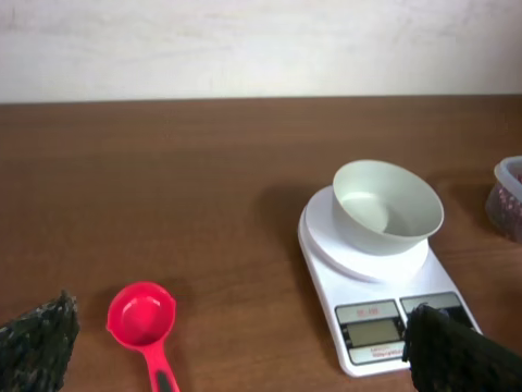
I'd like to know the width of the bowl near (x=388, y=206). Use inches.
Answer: around 4.8 inches
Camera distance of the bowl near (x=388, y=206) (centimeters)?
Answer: around 43.1 centimeters
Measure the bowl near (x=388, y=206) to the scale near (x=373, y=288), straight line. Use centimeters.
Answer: around 11.2 centimeters
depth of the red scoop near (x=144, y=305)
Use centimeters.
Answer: around 33.6 centimeters
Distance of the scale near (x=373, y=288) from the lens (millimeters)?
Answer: around 369 millimeters
